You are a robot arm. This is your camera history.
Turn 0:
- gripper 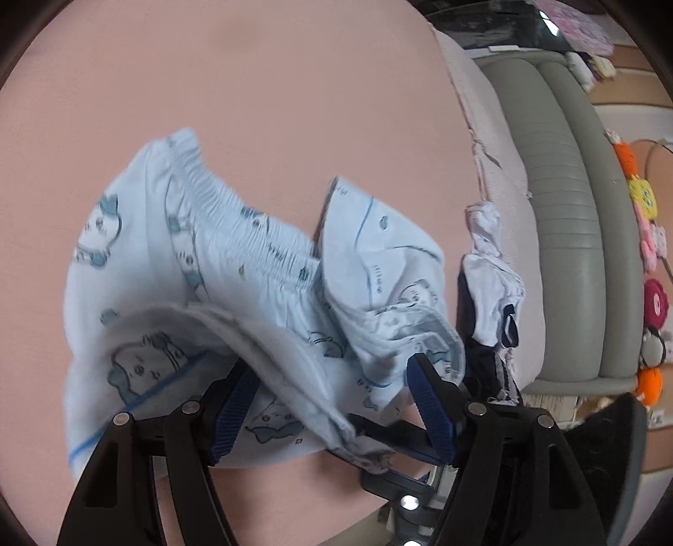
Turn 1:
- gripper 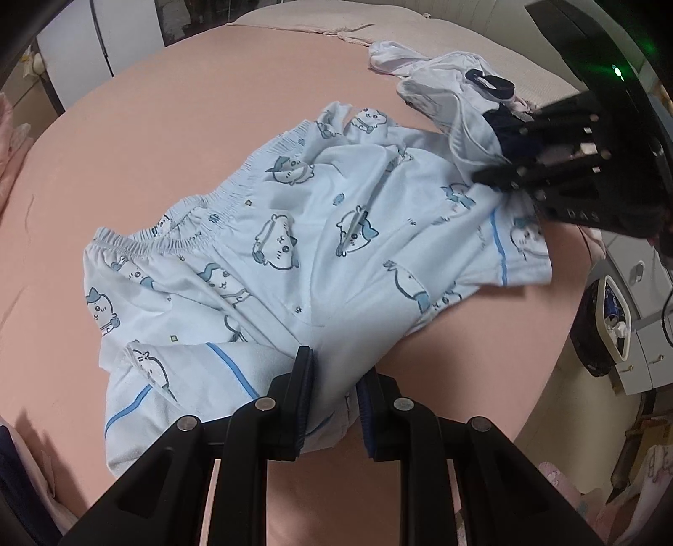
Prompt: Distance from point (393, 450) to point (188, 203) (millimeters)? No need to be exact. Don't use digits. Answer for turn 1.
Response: two hundred seven millimetres

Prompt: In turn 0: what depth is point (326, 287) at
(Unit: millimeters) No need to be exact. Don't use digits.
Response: one hundred fifty millimetres

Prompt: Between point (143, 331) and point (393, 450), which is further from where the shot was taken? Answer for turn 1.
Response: point (143, 331)

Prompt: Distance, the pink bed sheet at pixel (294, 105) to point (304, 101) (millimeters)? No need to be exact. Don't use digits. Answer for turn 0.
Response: thirteen millimetres

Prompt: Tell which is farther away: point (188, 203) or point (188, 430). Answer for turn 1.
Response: point (188, 203)

